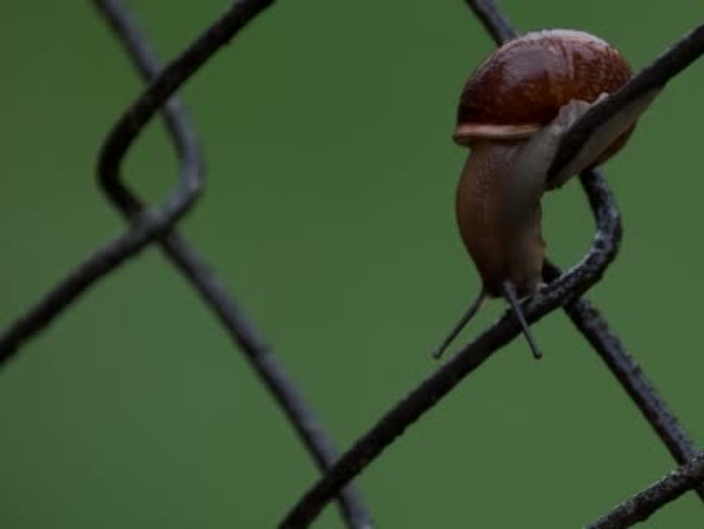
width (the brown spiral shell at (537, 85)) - 2.0 centimeters
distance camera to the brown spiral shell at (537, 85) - 25.9 centimeters
